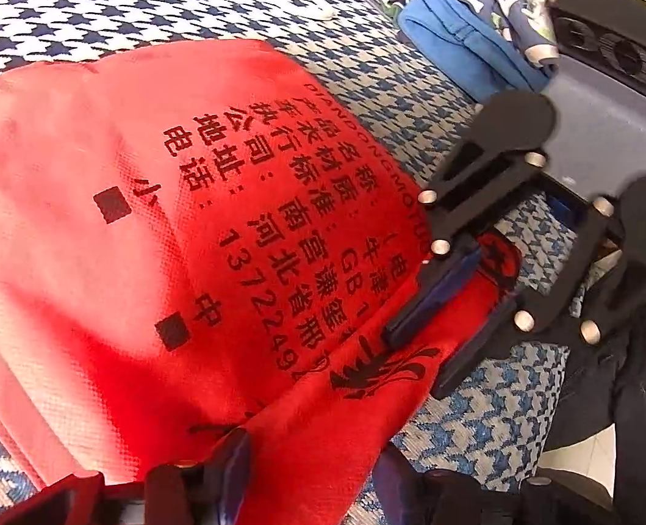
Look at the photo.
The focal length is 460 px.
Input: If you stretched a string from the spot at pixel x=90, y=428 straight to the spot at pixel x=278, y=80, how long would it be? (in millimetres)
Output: approximately 182 mm
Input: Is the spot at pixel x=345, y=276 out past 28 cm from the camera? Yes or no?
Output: no
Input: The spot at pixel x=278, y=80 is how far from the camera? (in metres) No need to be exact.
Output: approximately 0.22 m
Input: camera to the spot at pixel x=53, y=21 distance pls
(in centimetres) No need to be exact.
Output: approximately 20 cm
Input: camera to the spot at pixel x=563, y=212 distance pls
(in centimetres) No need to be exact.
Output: approximately 19 cm
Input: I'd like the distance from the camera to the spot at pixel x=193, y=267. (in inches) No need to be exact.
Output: approximately 6 in
